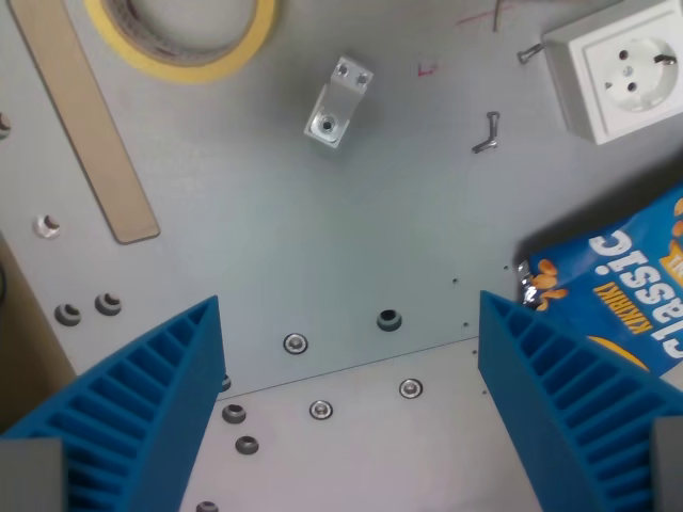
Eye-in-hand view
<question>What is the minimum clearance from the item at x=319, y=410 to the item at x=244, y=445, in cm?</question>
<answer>5 centimeters</answer>
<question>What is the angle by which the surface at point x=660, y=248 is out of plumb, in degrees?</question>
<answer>71 degrees</answer>
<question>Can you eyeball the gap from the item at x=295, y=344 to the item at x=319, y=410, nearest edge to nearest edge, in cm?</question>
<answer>4 centimeters</answer>
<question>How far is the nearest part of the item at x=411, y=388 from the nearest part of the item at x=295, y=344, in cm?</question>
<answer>8 centimeters</answer>
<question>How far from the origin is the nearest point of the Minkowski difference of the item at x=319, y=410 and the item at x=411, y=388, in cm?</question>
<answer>5 centimeters</answer>
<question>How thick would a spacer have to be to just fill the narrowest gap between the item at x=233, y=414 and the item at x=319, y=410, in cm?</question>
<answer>5 centimeters</answer>
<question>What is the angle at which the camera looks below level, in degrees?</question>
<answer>67 degrees</answer>
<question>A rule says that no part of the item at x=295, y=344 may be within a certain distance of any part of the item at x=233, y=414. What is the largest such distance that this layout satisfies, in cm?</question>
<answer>6 centimeters</answer>
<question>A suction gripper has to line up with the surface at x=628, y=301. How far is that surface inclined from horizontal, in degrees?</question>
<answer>3 degrees</answer>
